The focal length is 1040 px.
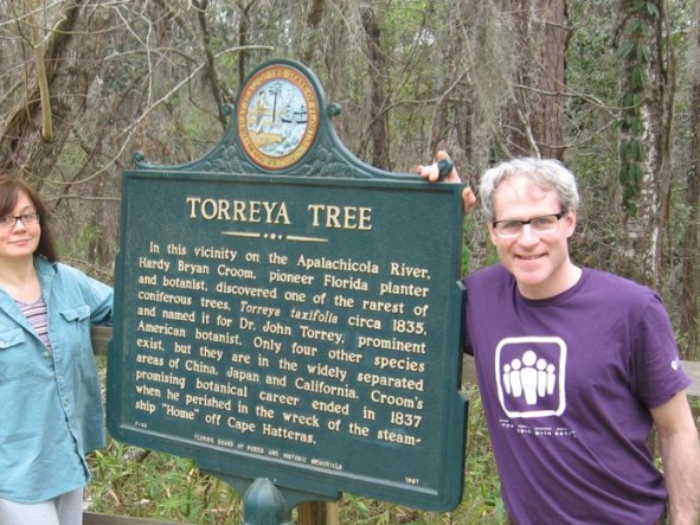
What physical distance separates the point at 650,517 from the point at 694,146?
328 inches

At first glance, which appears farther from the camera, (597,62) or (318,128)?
(597,62)

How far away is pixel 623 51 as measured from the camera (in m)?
7.58

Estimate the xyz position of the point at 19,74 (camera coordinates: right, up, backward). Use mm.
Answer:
(-2246, 1282, -7031)

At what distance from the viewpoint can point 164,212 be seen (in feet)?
10.9

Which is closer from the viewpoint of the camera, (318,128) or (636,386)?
(636,386)

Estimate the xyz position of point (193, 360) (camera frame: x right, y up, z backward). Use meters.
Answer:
(-0.50, -0.31, -3.28)

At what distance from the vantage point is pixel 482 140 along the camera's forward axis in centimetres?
696

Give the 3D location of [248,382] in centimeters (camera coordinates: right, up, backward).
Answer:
(-31, -37, -316)

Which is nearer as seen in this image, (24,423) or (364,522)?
(24,423)

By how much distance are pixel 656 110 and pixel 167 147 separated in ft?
11.3

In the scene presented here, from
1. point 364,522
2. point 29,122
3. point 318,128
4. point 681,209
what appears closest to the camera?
point 318,128

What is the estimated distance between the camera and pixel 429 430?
111 inches

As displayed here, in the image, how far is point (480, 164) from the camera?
723 cm

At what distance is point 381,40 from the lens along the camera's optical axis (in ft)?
28.4

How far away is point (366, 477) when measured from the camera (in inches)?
115

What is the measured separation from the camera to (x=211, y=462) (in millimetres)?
3236

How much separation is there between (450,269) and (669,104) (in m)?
5.36

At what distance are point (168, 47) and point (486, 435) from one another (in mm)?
3059

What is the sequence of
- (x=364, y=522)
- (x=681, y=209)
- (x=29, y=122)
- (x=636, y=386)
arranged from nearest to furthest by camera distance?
1. (x=636, y=386)
2. (x=364, y=522)
3. (x=29, y=122)
4. (x=681, y=209)

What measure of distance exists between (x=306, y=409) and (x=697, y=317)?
24.9ft

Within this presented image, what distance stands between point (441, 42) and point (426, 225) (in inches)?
208

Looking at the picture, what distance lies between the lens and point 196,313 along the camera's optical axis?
327cm
